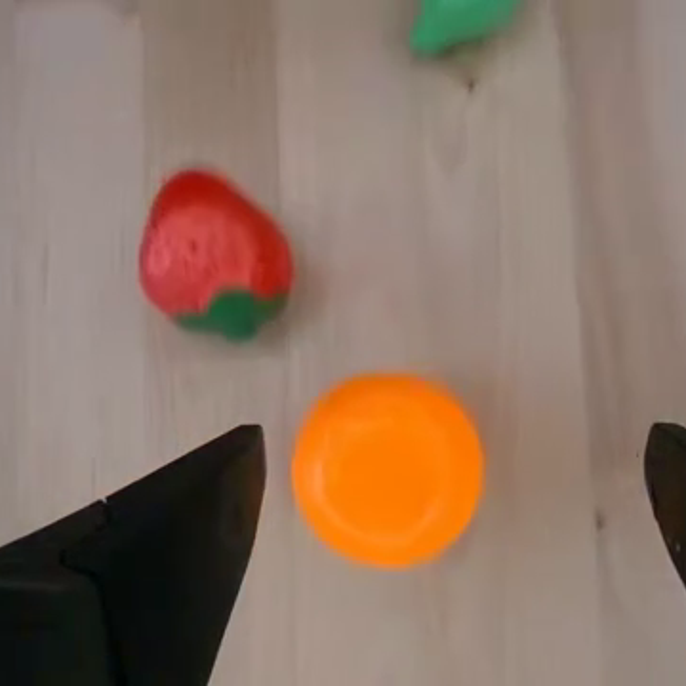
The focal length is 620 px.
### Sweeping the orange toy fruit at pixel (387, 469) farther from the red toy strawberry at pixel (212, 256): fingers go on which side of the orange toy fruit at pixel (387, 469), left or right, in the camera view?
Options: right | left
left

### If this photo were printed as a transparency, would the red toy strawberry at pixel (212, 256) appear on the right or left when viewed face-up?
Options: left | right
left

